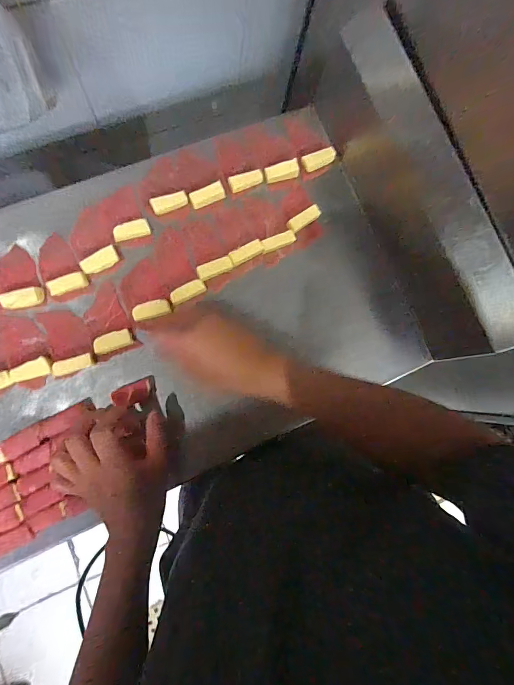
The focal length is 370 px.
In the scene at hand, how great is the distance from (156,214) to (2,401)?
310 mm

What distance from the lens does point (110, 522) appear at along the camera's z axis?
382 mm

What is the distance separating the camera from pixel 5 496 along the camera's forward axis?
1.388 feet

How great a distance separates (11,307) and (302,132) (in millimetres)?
475

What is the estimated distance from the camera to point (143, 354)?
489mm

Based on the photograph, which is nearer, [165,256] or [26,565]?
[165,256]

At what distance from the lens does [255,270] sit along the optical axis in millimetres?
517

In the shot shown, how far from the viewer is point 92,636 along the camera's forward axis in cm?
34.9

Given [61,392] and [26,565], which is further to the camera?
[26,565]

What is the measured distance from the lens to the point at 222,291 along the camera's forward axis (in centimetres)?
50.6

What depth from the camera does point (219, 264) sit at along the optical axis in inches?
19.72

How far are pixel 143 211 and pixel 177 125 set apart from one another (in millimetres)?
536

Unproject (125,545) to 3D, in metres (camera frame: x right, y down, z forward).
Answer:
(-0.136, 0.210, 0.378)

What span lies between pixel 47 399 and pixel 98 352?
8.8cm

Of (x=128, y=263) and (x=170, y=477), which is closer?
(x=170, y=477)

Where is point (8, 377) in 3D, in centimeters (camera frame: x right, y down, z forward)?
(-30.8, 4.4, 45.4)

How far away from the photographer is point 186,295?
19.51 inches

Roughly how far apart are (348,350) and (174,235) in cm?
29.9

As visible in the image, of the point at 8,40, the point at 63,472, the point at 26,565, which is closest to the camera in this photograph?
the point at 63,472

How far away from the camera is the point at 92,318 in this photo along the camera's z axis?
489 mm

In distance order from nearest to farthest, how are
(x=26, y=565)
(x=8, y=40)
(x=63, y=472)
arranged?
(x=63, y=472), (x=8, y=40), (x=26, y=565)

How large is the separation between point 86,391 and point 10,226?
0.24m

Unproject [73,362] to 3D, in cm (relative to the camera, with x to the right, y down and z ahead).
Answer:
(-23.6, 2.6, 47.2)
